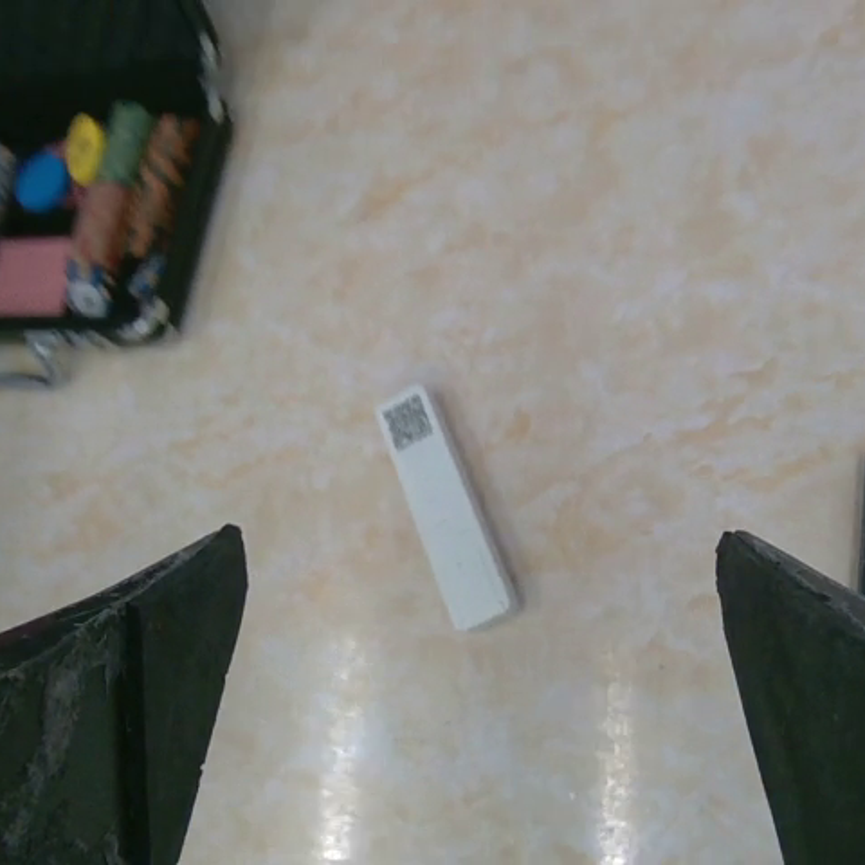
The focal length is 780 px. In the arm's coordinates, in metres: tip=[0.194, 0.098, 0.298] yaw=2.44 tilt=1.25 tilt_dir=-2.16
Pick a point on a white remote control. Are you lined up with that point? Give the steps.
White remote control: pixel (449, 521)
Going straight down, the gripper lands at: (669, 663)
Gap right in the picture: about -0.117 m
Gap up in the picture: about 0.081 m
Picture right, in the arm's axes = (cos(yaw), sin(yaw)) = (cos(2.44), sin(2.44)) = (-0.764, 0.645)
Picture up, in the arm's axes = (-sin(yaw), cos(yaw)) = (-0.645, -0.764)
Move = gap right * picture right + gap up * picture up = -0.117 * (-0.764, 0.645) + 0.081 * (-0.645, -0.764) = (0.037, -0.137) m
New position = tip + move = (0.194, 0.098) + (0.037, -0.137) = (0.231, -0.039) m
Distance to move = sqrt(0.037^2 + (-0.137)^2) = 0.142 m
Lined up (within 0.02 m)? 0.142 >= 0.02, so no
